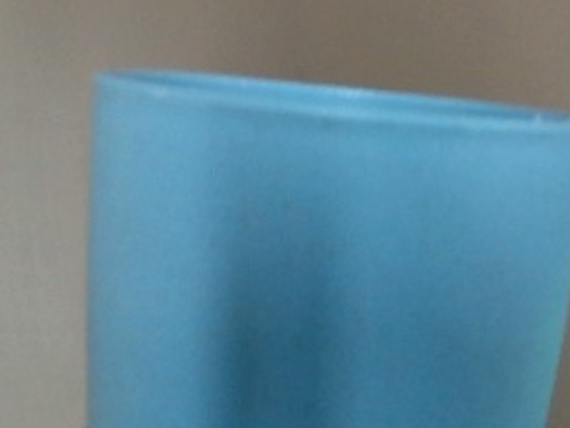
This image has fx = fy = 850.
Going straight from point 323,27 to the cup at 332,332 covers 33.3 centimetres.
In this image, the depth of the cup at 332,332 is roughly 10.6 centimetres.
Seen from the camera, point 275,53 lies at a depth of 41.7 centimetres.
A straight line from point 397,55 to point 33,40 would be 17.5 centimetres long.
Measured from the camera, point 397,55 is 42.2 centimetres away.
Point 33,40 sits 40.6 centimetres from the camera.
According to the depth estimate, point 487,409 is 11.7 centimetres from the camera.
